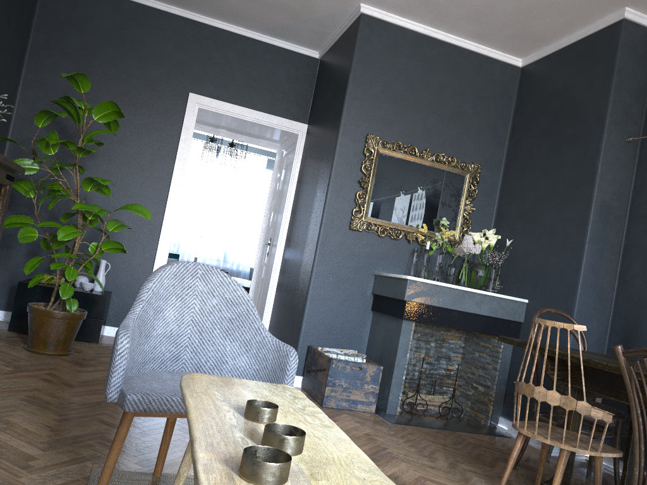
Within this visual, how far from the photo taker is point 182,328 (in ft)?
6.83

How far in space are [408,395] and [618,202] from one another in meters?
2.00

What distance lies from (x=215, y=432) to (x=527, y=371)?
3504mm

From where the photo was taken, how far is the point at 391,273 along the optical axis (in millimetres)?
4491

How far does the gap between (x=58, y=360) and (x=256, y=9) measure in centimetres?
323

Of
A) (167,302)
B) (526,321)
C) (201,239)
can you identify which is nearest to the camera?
(167,302)

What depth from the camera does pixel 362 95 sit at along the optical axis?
440cm

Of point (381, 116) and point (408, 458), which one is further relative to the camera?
point (381, 116)

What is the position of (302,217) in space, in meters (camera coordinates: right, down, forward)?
(-0.18, -0.30, 4.89)

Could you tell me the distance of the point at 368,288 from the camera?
4433mm

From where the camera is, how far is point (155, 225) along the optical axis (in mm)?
5042

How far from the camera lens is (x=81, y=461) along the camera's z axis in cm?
210

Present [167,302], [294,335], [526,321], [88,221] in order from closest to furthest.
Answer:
[167,302]
[88,221]
[526,321]
[294,335]

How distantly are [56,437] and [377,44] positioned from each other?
3561 mm

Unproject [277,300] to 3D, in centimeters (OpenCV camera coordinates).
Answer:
(-42, 45, 519)

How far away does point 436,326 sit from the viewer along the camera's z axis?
4567 millimetres

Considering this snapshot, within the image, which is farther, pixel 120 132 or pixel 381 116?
pixel 120 132

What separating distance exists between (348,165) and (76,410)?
2606 millimetres

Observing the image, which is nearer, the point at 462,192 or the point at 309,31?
the point at 462,192

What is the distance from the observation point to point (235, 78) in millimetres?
5245

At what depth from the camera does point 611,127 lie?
376cm

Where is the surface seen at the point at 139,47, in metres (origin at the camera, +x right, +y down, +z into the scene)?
(-1.64, -1.82, 4.99)

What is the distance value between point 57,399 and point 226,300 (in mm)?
1279
